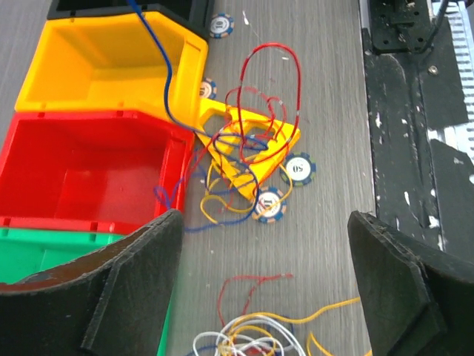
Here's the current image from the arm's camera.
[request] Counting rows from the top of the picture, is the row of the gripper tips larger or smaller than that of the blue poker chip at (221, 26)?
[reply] larger
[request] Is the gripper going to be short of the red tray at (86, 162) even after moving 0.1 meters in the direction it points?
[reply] yes
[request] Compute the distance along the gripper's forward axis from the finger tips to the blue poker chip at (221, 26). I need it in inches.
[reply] around 14.0 inches
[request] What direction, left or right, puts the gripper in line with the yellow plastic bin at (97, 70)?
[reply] left
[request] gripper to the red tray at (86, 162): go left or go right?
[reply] left
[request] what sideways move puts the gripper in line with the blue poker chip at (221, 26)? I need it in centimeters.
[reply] left by 7.2 centimeters
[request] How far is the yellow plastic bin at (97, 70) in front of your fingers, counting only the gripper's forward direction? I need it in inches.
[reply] around 12.2 inches
